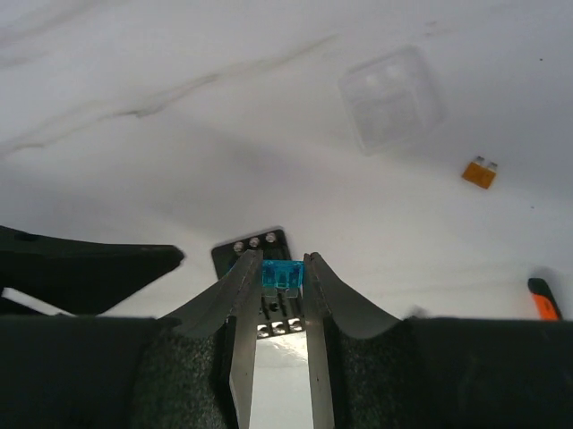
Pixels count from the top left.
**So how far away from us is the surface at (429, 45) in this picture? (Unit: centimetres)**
25 centimetres

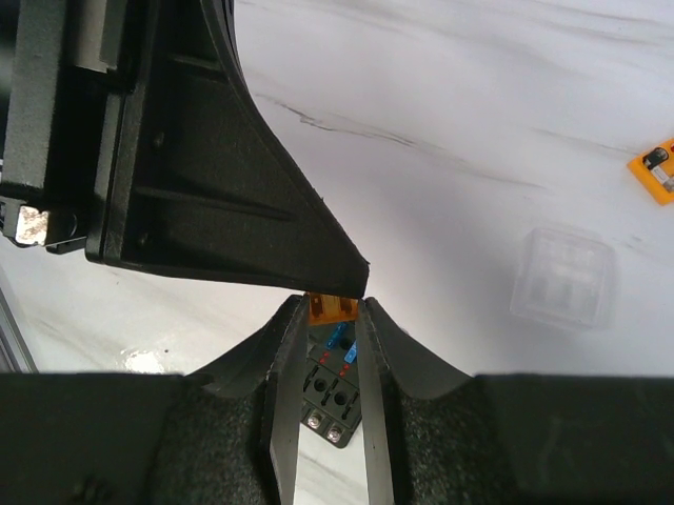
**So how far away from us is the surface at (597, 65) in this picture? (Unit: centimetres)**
33 centimetres

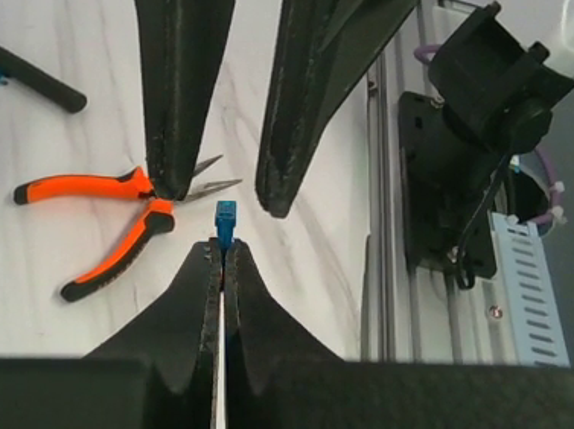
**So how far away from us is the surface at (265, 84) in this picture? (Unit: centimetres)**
54 centimetres

